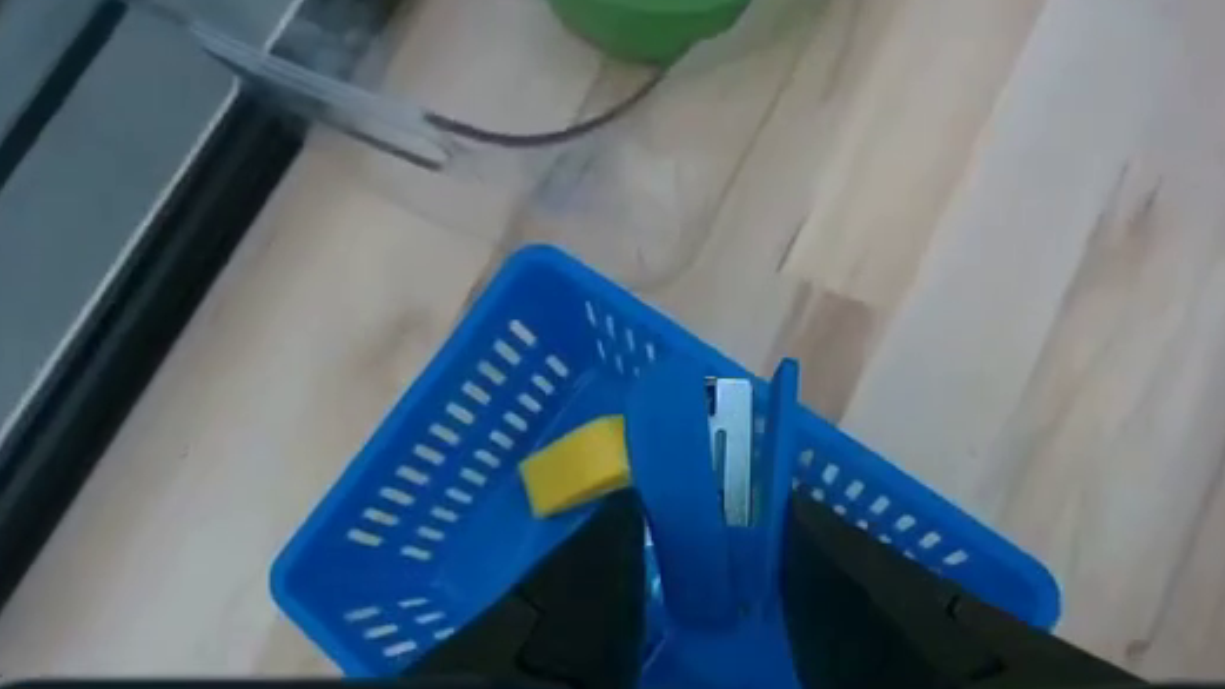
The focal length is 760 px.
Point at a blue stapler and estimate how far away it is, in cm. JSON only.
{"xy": [727, 492], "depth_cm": 10.7}
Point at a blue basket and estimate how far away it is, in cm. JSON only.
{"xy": [499, 471], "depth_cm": 23.5}
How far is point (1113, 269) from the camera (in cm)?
23.0
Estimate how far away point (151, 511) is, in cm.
26.4
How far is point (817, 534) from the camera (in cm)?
9.0
